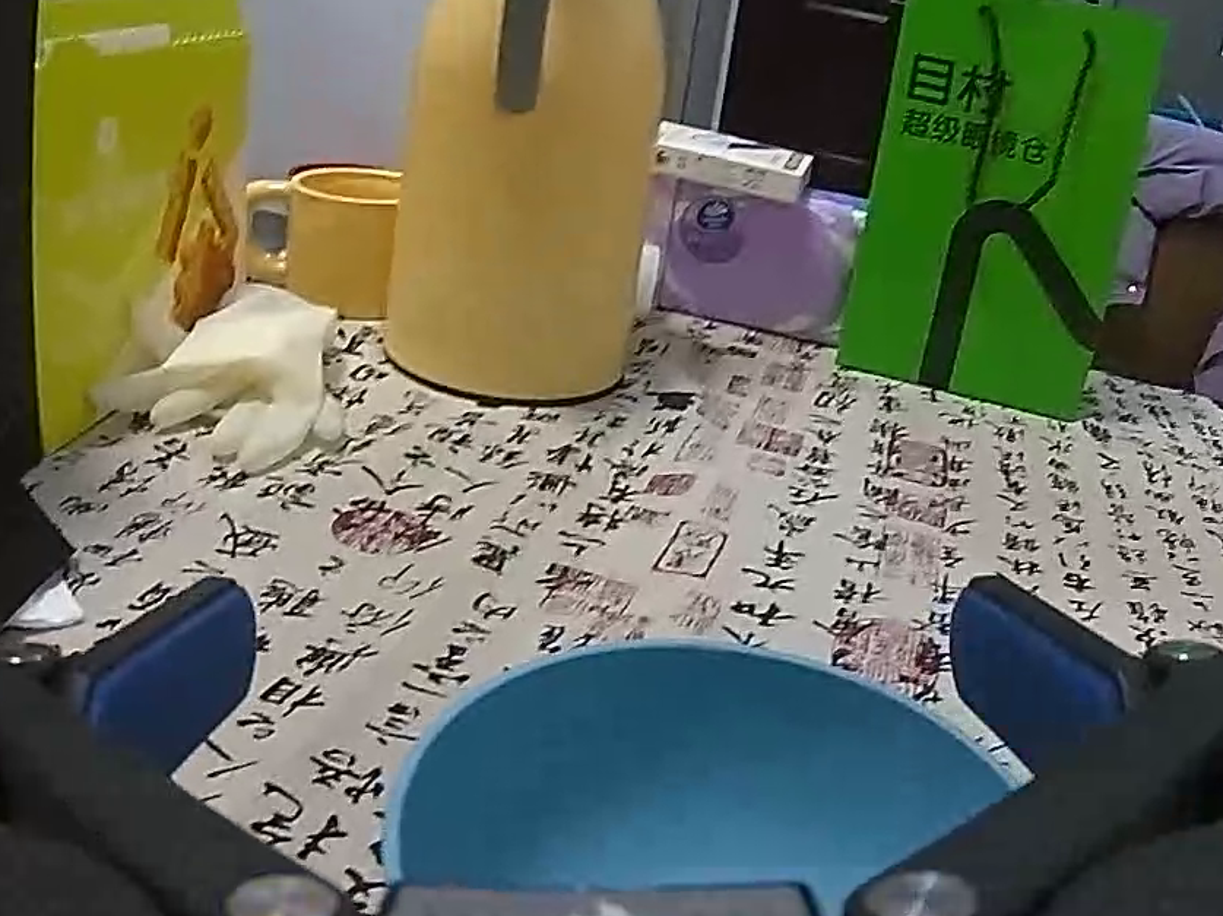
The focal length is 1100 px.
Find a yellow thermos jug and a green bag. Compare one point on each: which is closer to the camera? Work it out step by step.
Yellow thermos jug: pixel (525, 136), depth ≈ 55.7 cm
Green bag: pixel (1000, 195), depth ≈ 69.0 cm
Depths: 55.7 < 69.0
Closer: yellow thermos jug
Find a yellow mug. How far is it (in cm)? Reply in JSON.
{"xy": [335, 238], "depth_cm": 68.5}
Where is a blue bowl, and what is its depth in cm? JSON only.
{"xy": [700, 772], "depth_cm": 28.2}
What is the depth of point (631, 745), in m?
0.279
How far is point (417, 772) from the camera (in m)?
0.224
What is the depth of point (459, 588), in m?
0.421
